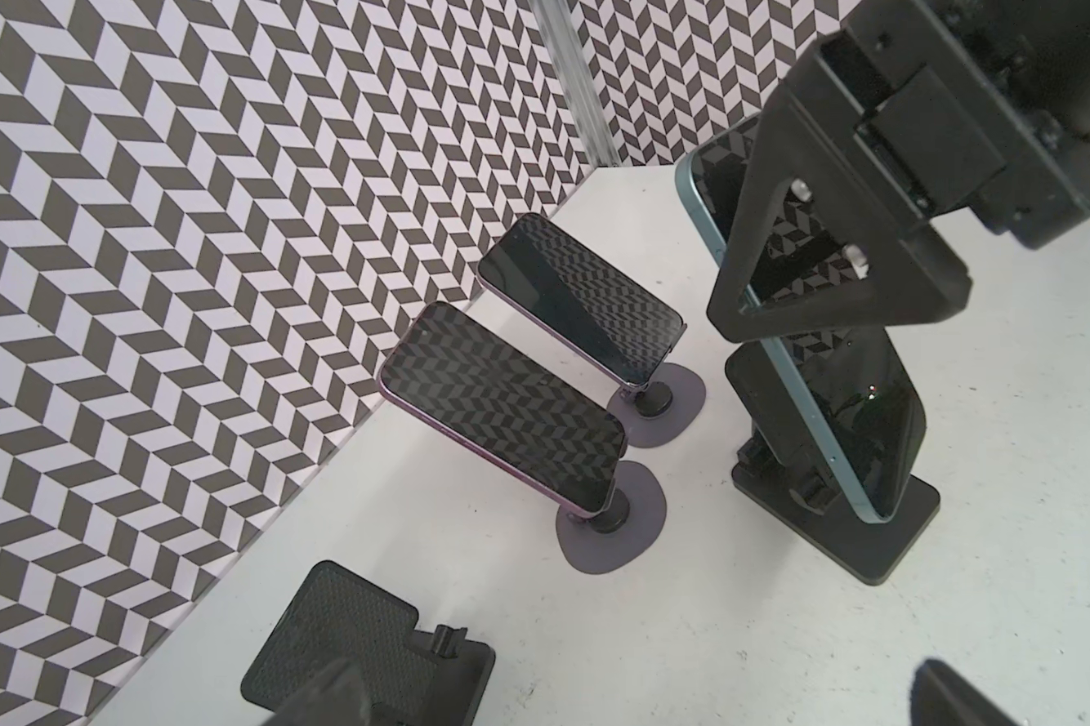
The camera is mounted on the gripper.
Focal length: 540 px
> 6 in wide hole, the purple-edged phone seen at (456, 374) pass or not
yes
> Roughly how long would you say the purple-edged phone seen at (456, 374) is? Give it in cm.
14.7
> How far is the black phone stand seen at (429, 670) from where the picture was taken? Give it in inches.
13.1
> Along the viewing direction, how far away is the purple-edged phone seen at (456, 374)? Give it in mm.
317
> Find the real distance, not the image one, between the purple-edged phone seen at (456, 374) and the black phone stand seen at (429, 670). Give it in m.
0.170
